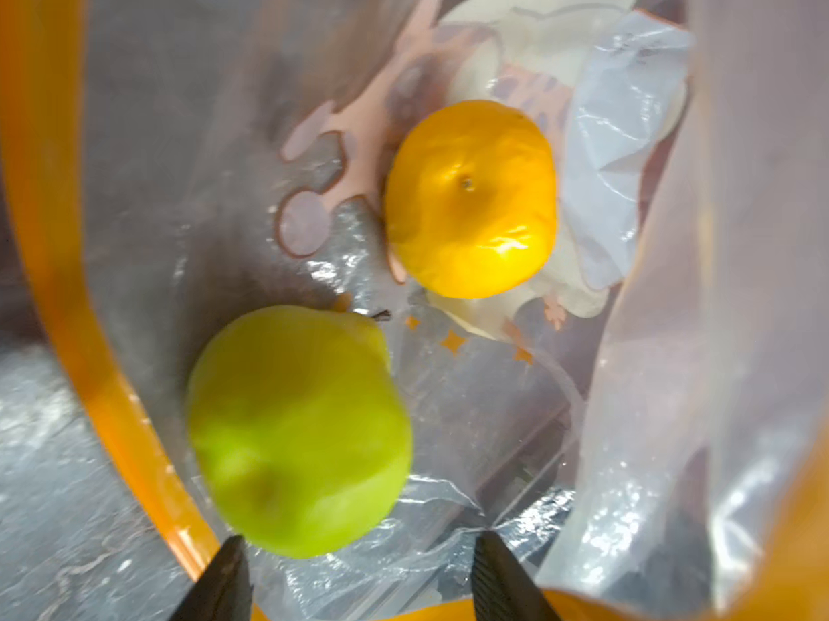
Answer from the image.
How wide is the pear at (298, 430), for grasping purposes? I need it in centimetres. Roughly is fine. 7
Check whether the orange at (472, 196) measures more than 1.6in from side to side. yes
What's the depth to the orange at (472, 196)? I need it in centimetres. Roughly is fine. 18
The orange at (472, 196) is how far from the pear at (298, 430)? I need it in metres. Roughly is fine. 0.11
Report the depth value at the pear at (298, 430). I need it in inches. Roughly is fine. 5
